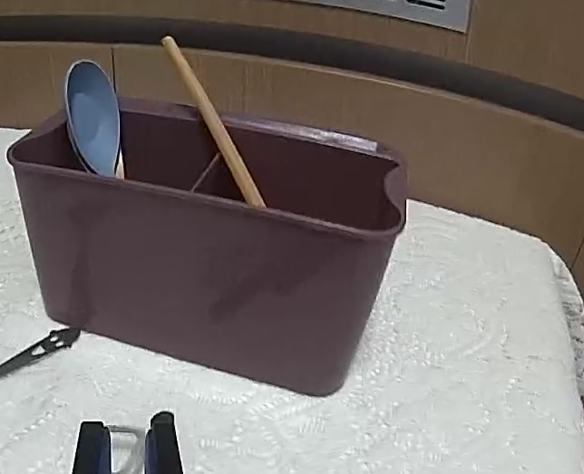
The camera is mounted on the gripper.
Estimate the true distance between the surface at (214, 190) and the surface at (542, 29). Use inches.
11.5 inches.
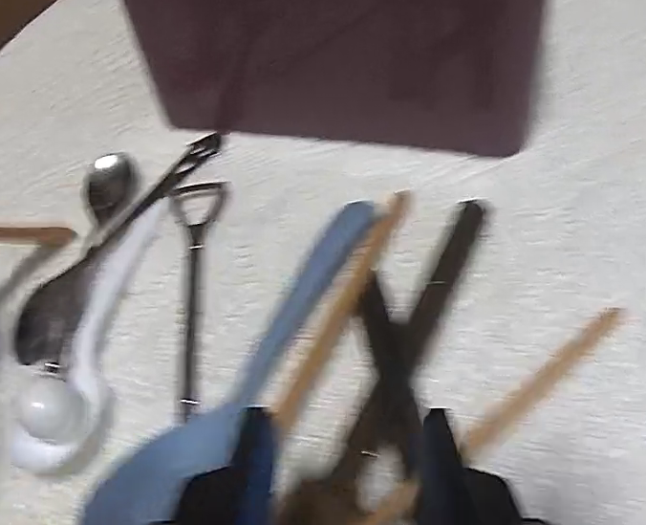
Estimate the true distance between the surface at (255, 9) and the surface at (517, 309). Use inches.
5.9 inches.
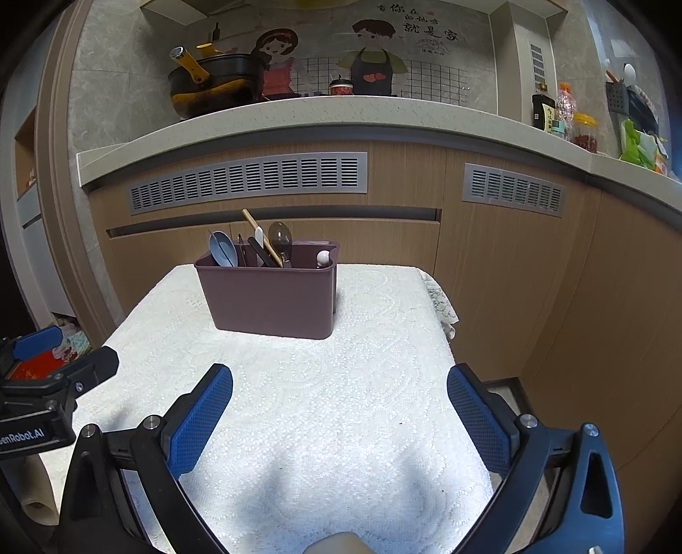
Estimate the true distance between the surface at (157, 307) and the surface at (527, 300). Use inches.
33.8 inches.
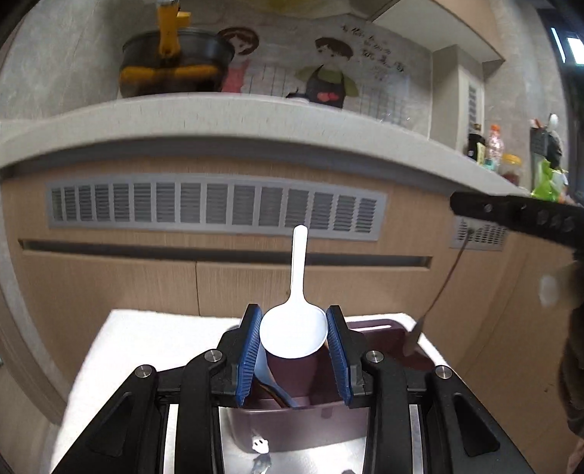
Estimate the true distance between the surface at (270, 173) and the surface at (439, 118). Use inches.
39.6 inches.
